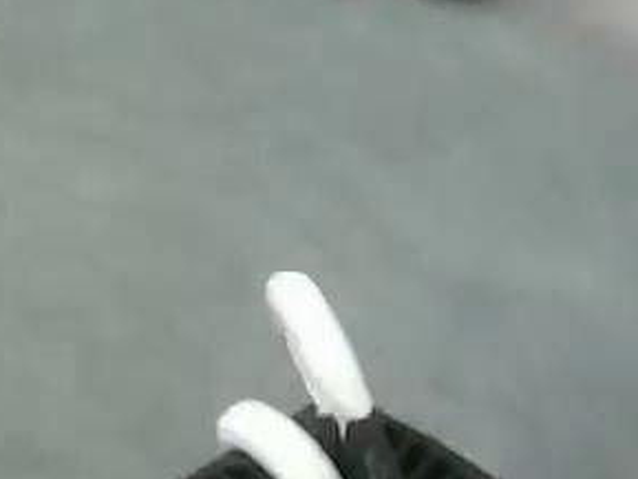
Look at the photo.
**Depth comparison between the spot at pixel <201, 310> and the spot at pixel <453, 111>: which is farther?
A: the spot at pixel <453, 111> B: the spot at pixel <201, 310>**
A

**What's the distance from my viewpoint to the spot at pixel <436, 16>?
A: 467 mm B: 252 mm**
A

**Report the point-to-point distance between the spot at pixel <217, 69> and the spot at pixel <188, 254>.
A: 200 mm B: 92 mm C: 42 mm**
B

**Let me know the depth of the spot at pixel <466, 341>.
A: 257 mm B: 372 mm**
B

